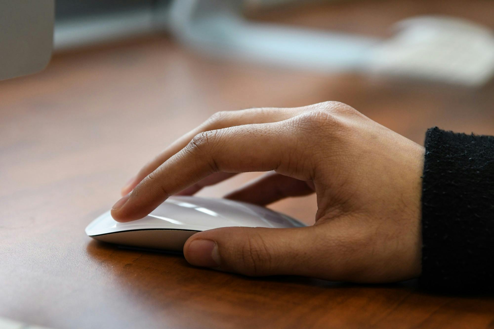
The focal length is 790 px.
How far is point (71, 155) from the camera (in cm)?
53.6
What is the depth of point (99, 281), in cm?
36.5
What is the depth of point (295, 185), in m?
0.45
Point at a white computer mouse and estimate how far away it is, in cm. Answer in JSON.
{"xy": [184, 222], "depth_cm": 38.7}
